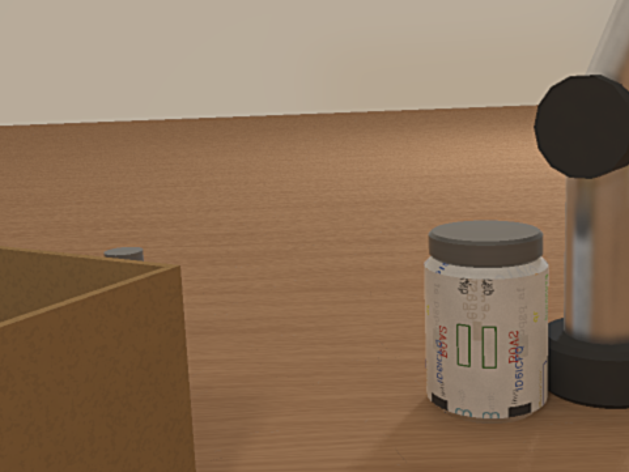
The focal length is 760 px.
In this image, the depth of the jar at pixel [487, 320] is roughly 16.3 inches.
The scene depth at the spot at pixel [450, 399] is 17.1 inches.
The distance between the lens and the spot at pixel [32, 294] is 14.7 inches.
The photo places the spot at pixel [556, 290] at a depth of 26.9 inches.
